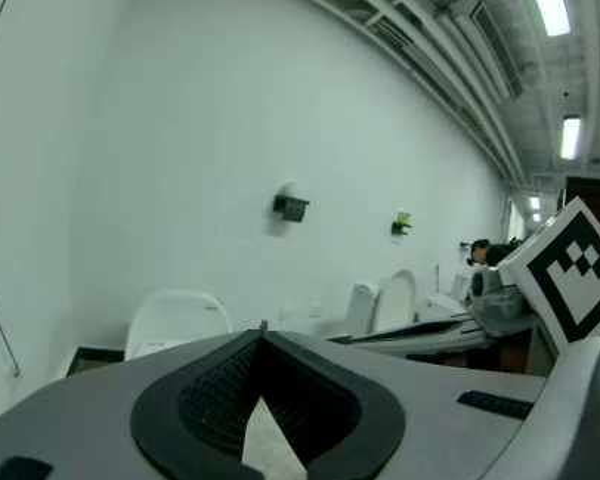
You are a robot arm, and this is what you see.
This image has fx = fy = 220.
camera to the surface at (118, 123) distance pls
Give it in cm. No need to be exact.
about 74 cm
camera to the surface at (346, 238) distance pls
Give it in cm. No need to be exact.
about 162 cm
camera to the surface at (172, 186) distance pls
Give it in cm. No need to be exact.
about 94 cm
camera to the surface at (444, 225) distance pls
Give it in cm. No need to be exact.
about 245 cm
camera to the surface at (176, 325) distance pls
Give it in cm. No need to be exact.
about 77 cm
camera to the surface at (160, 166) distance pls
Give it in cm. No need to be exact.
about 89 cm
